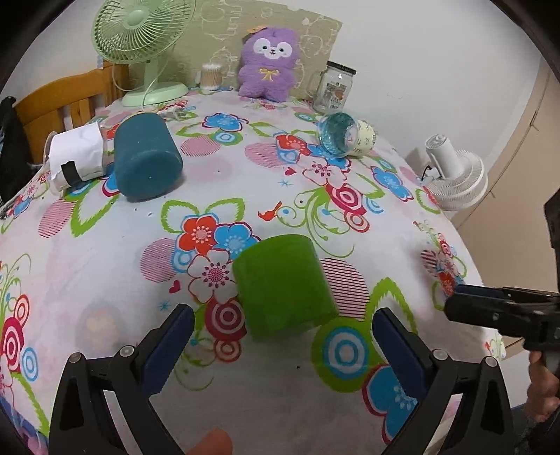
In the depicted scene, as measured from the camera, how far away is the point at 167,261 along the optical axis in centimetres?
14.2

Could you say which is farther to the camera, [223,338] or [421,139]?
[421,139]

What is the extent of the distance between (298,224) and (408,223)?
0.16 m

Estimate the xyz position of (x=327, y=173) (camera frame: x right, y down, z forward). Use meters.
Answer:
(0.059, -0.092, 0.262)

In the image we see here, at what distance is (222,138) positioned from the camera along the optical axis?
0.26 meters

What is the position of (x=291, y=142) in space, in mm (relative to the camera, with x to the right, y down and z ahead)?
(14, -154, 299)

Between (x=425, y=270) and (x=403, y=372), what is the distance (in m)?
0.17

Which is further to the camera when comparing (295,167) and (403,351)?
(295,167)

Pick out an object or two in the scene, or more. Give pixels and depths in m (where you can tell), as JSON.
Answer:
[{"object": "teal cup", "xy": [147, 158], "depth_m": 0.139}, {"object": "white paper-wrapped cup", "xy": [75, 158]}, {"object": "flowered tablecloth", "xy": [105, 273], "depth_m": 0.120}, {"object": "green fan", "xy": [140, 46]}, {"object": "green cup", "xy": [282, 285]}]

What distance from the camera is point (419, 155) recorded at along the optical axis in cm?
71.4

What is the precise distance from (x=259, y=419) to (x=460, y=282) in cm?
27.4

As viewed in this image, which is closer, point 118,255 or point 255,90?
point 118,255

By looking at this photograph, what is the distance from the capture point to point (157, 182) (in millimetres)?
162

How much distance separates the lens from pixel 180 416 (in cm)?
8.3

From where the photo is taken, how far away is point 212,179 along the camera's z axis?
0.678 ft

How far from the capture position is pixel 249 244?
0.550 ft

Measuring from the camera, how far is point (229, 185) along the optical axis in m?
0.21

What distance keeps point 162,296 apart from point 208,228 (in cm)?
6.7
